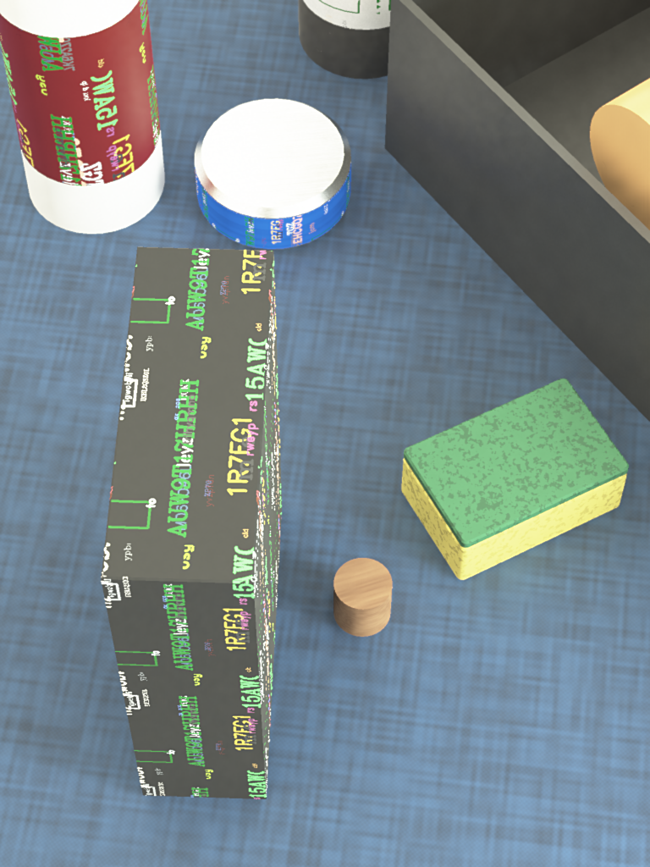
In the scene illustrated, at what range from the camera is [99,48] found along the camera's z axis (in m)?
0.956

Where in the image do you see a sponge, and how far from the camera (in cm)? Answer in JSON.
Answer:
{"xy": [513, 477], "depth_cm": 94.1}

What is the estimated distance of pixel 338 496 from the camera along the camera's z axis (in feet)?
3.212

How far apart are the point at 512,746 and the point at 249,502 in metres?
0.236

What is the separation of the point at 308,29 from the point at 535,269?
8.40 inches

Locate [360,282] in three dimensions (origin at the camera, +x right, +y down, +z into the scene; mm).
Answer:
(19, -81, 1053)

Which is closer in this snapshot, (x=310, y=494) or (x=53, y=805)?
(x=53, y=805)

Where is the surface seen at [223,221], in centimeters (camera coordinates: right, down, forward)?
(-5.5, -11.4, 105.4)

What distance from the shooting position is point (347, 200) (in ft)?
3.513

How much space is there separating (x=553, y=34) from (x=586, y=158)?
0.079 meters

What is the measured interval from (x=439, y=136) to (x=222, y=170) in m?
0.118

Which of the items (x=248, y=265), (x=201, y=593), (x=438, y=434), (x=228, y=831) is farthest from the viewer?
(x=438, y=434)

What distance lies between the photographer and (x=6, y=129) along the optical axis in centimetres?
111.1

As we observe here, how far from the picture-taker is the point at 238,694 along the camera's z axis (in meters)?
0.799

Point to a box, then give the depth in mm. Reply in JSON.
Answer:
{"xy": [197, 521], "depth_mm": 733}

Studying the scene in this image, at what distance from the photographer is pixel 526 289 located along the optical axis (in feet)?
3.427

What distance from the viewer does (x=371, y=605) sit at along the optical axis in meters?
0.914

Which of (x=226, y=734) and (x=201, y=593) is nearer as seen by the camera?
(x=201, y=593)

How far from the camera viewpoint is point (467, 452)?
0.949m
